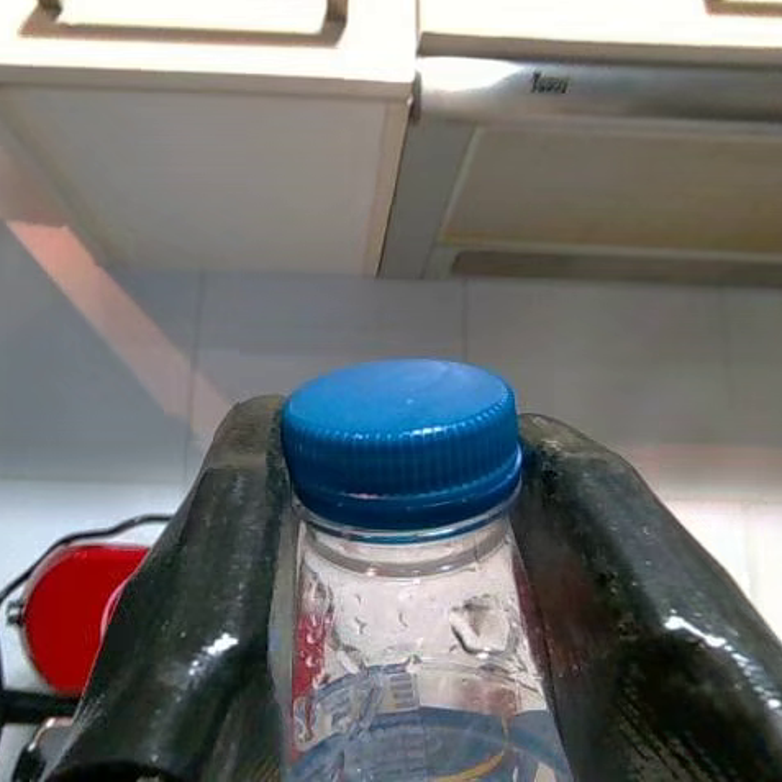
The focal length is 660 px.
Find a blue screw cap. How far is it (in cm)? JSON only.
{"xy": [399, 423], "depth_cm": 7.4}
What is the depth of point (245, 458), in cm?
7.3
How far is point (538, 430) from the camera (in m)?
0.082
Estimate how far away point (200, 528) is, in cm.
6.3
